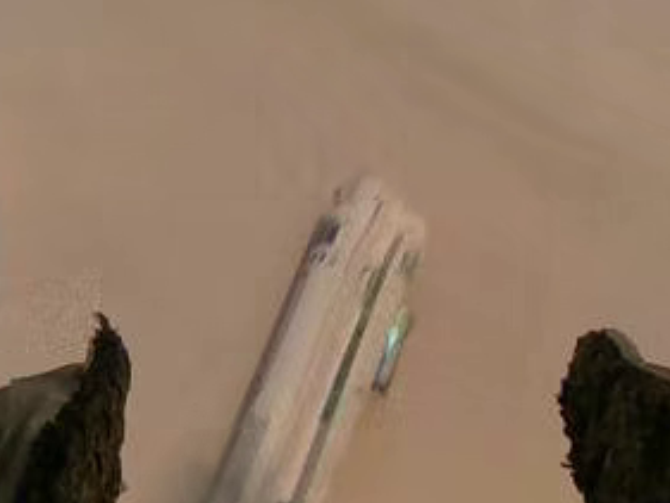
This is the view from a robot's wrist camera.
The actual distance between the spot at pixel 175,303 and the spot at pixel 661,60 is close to 7.1 in.
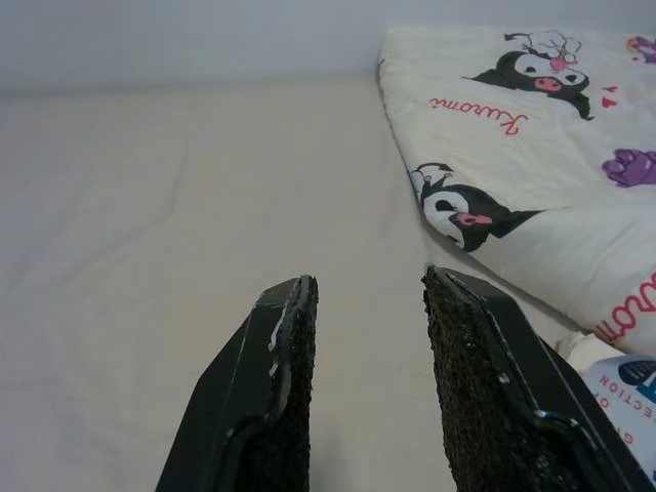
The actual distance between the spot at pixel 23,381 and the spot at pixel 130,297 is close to 4.7 in.
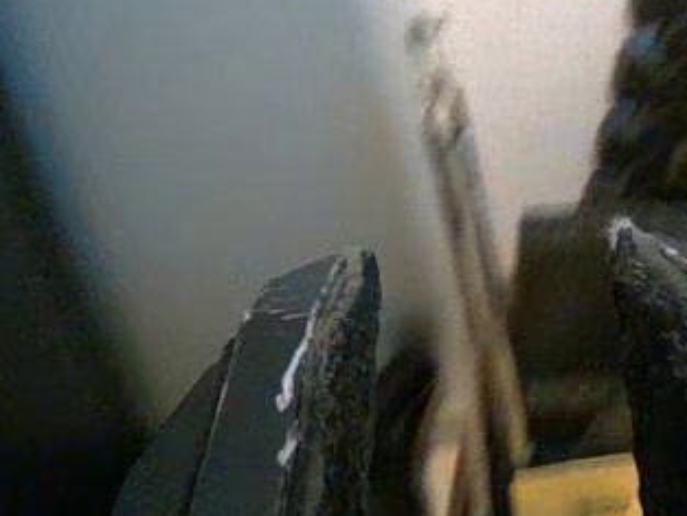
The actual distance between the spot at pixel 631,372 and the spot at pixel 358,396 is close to 1.2 in.
